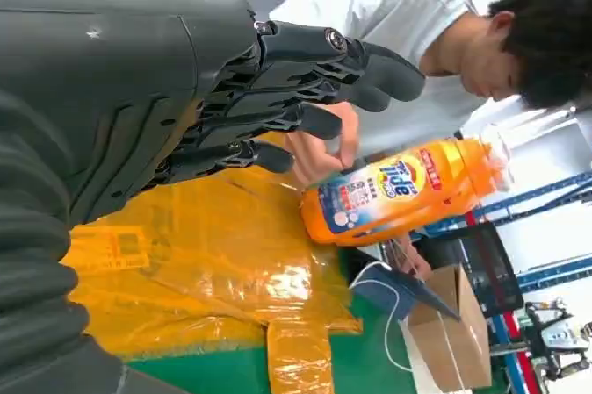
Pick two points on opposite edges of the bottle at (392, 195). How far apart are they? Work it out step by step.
True size ≈ 26.3 cm
Opposite edges: (305, 226), (508, 156)
Size in pixels = √((508 - 305)² + (226 - 156)²) = 215 px
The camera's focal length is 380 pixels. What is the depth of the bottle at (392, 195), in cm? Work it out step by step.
Depth = focal length · true size / size in pixels = 380 · 26.3 / 215 = 46.5 cm
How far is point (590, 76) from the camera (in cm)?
52.8
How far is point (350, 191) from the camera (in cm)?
48.0
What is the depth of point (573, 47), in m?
0.513
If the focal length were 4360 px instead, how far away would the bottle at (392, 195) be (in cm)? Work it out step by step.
Depth = focal length · true size / size in pixels = 4360 · 26.3 / 215 = 533.3 cm
